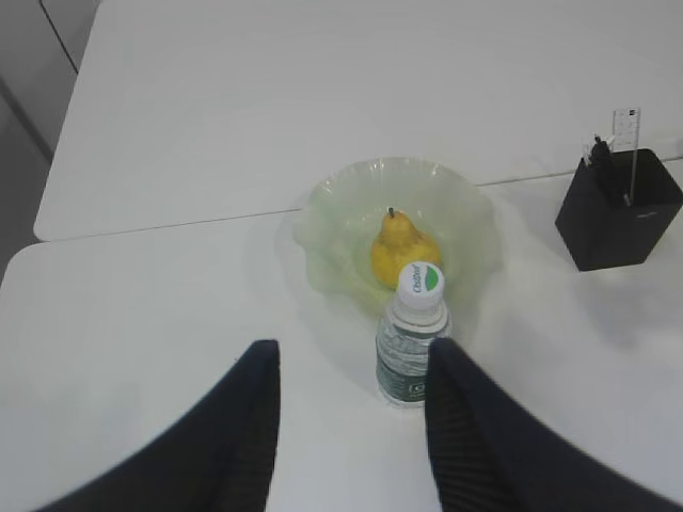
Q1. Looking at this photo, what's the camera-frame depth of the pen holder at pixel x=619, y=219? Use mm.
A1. It's roughly 504 mm from the lens.

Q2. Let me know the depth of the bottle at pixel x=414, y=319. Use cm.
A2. About 37.7 cm from the camera.

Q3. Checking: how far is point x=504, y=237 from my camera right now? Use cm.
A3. Looks like 60.5 cm.

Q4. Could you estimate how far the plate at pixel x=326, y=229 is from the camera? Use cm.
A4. It's roughly 59.1 cm from the lens.

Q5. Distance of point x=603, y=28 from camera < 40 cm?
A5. No.

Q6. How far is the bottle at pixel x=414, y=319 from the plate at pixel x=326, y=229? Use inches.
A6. Around 9.3 in.

